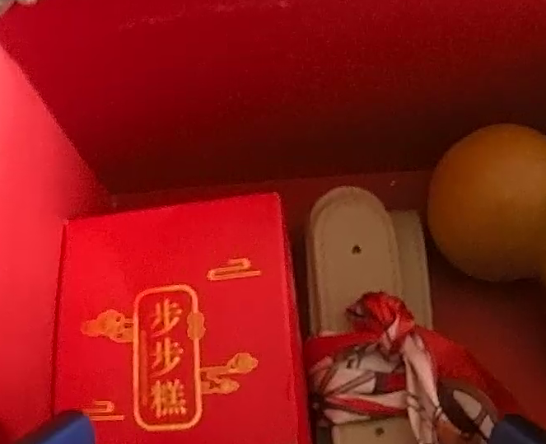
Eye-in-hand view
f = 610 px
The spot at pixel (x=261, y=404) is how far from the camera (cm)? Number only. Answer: 16.5
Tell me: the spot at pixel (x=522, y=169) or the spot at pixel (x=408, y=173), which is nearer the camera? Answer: spot at pixel (x=522, y=169)
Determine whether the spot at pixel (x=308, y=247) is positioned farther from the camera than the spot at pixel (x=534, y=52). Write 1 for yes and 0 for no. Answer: 1
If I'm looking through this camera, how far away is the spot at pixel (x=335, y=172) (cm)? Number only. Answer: 23.3
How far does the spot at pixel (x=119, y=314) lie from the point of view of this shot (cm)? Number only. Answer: 18.1
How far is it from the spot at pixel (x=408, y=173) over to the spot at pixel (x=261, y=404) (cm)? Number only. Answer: 11.2
